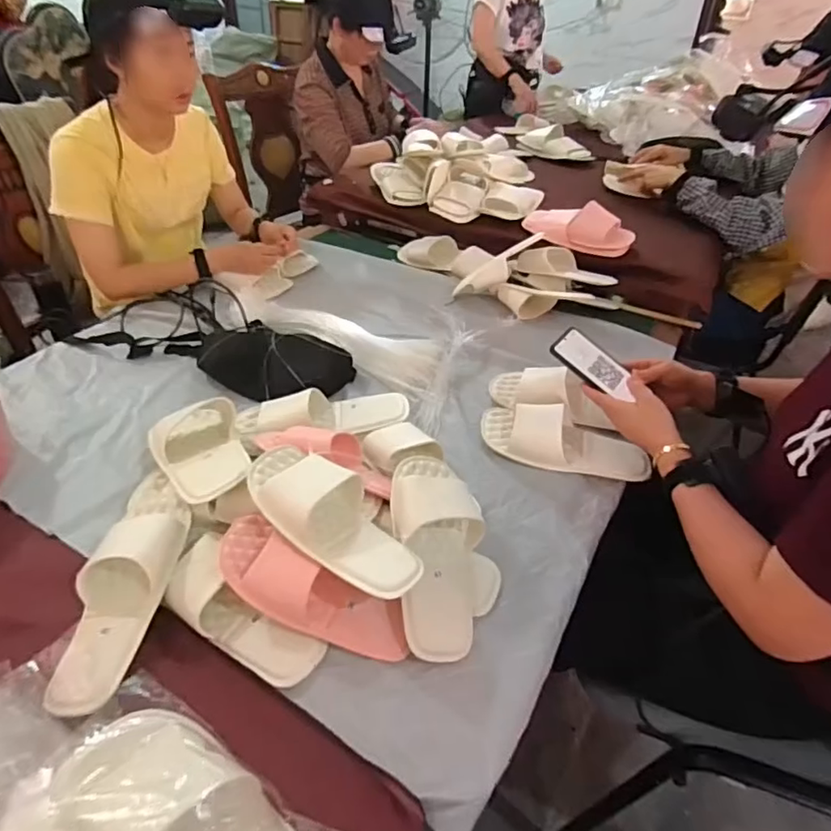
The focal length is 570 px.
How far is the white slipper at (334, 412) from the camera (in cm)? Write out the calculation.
Opposite edges: (238, 414), (409, 412)
True size across the view ~ 26.0 cm
Size in the image = sqrt((409 - 238)**2 + (414 - 412)**2) = 171 px
Distance = focal length * true size / size in the image = 570 * 26.0 / 171 = 86.7 cm
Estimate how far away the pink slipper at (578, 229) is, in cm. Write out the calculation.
Opposite edges: (532, 212), (633, 244)
True size across the view ~ 22.7 cm
Size in the image = sqrt((633 - 532)**2 + (244 - 212)**2) = 106 px
Distance = focal length * true size / size in the image = 570 * 22.7 / 106 = 122.1 cm
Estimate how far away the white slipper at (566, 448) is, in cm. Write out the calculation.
Opposite edges: (481, 434), (648, 458)
True size across the view ~ 25.3 cm
Size in the image = sqrt((648 - 481)**2 + (458 - 434)**2) = 169 px
Distance = focal length * true size / size in the image = 570 * 25.3 / 169 = 85.3 cm
